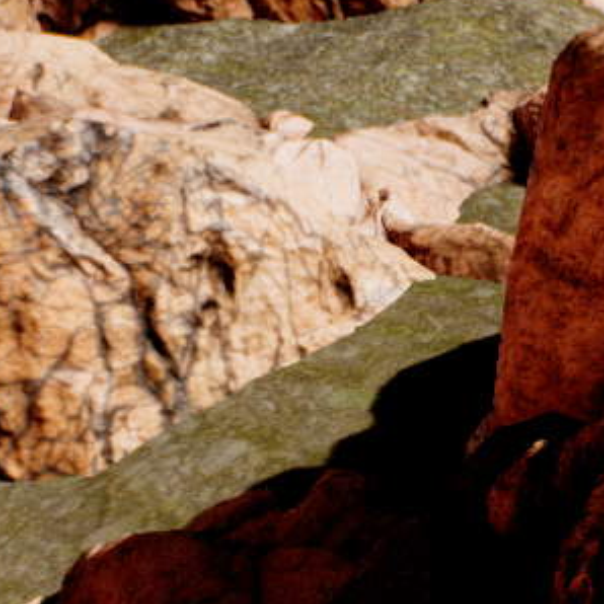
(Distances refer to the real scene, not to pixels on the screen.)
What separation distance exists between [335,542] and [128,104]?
26.8 m

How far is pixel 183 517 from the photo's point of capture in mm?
14650

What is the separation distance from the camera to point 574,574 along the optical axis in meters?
4.31

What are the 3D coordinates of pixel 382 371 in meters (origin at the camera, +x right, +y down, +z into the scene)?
(2.35, 2.02, 18.32)

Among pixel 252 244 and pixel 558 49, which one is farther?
pixel 558 49

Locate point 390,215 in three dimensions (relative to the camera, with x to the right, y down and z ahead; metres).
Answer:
(3.66, -3.39, 26.12)

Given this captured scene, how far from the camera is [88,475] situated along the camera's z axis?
55.6 feet

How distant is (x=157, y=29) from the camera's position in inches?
2241

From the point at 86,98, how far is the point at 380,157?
13.8m

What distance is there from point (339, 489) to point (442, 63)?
36587 millimetres

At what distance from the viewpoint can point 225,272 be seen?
62.6 ft

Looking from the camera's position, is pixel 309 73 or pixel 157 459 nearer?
pixel 157 459

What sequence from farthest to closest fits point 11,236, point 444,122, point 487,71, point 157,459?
1. point 487,71
2. point 444,122
3. point 11,236
4. point 157,459

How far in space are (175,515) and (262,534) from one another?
295 centimetres

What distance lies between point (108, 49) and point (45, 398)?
1748 inches

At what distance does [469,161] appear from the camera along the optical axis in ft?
104

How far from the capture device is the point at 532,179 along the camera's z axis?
6.67 metres

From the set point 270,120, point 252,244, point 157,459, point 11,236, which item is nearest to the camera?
point 157,459

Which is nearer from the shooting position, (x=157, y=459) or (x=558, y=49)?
(x=157, y=459)

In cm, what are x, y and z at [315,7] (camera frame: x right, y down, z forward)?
(158, -2319, 5462)

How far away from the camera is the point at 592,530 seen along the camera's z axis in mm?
4683

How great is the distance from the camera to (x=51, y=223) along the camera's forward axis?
18243 millimetres

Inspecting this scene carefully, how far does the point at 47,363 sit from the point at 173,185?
5.67 m
